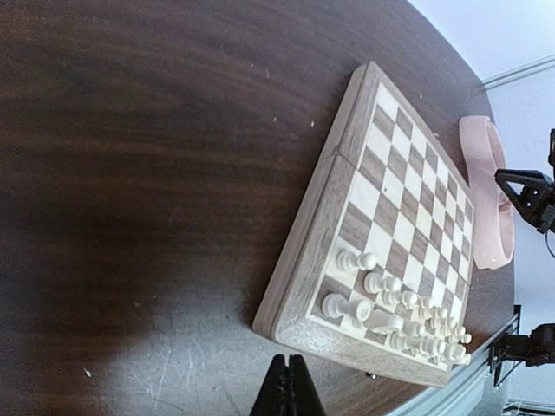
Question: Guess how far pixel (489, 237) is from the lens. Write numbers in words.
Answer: Four hundred one millimetres.

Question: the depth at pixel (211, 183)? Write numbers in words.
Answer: One hundred eighty-four millimetres.

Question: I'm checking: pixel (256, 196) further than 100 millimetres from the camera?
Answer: Yes.

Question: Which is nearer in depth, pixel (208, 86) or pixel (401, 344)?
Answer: Pixel (208, 86).

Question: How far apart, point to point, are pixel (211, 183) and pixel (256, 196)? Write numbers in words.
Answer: Thirty-four millimetres.

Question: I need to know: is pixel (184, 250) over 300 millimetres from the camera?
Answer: No.

